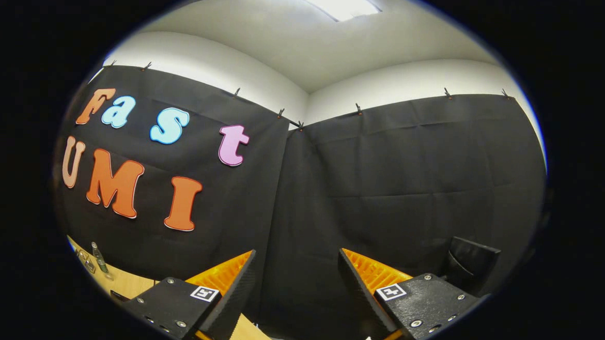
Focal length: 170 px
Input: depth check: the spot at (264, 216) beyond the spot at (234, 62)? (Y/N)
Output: N.
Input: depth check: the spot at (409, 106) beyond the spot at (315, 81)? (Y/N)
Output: N.
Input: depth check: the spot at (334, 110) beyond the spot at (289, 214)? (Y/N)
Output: Y.
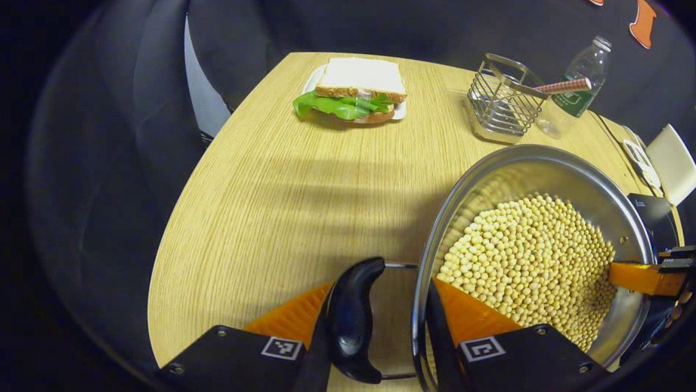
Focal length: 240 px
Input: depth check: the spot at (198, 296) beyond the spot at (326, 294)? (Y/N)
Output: Y.
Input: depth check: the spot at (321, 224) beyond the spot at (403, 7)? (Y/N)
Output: N.
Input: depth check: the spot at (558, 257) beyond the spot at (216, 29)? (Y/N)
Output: N.
